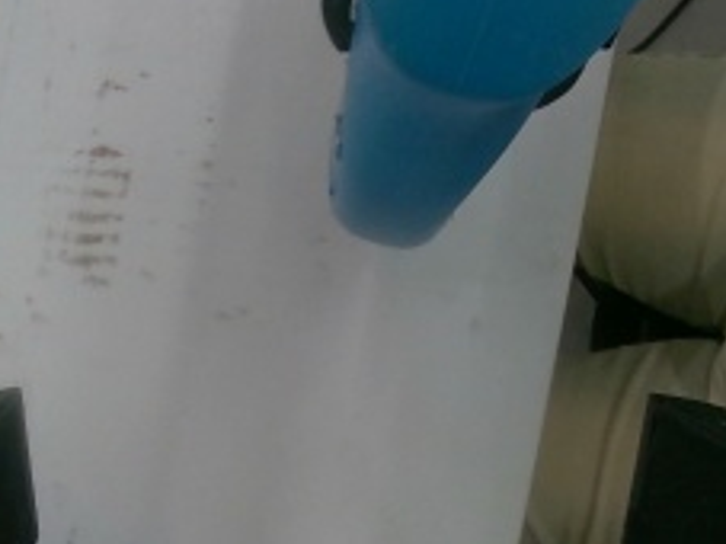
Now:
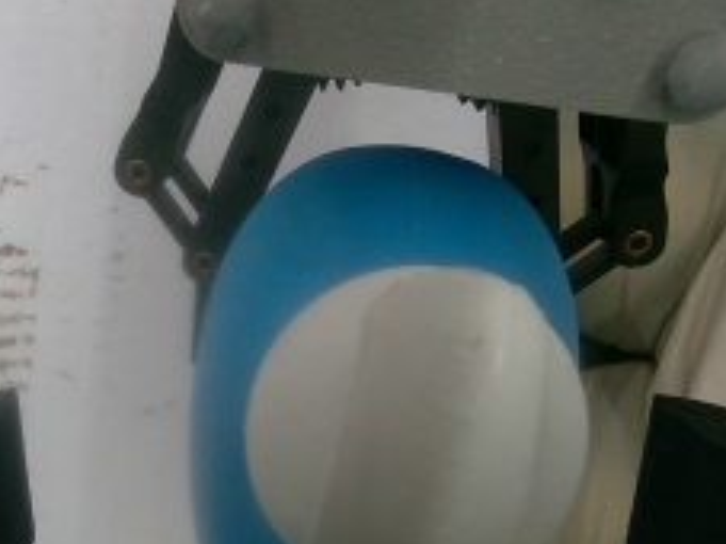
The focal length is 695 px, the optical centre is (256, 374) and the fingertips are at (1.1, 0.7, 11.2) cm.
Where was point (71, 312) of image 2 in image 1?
[158, 214]
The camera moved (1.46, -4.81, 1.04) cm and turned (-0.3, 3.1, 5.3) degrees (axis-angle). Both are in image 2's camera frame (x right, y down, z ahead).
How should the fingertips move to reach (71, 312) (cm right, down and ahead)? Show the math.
Same point in image 1: (158, 214)
Lens distortion: small
With the camera's turn undone = (158, 214) rotated by (0.3, -3.1, -5.3) degrees = (104, 220)
Disparity in y = 220 - 312 = -92 px
Pixels from centre = 220 - 374 = -154 px
Depth = (focal length * move down - pixels from centre * move ahead) / disparity = (695 * (-4.81) - (-154) * 1.04) / (-92) = (-3342.95 - (-160.16)) / (-92) = -3182.79 / (-92) = 34.6 cm
Right of the camera = (x - centre x) * depth / focal length = (71 - 256) * 34.6 / 695 = -9.2 cm
Down from the camera = (y - centre y) * depth / focal length = (312 - 374) * 34.6 / 695 = -3.1 cm
From the fingertips = (right, down, depth) - fingertips = (-9.2, -3.1, 34.6) - (1.1, 0.7, 11.2) = (-10.3, -3.8, 23.4) cm
Between the fingers? no
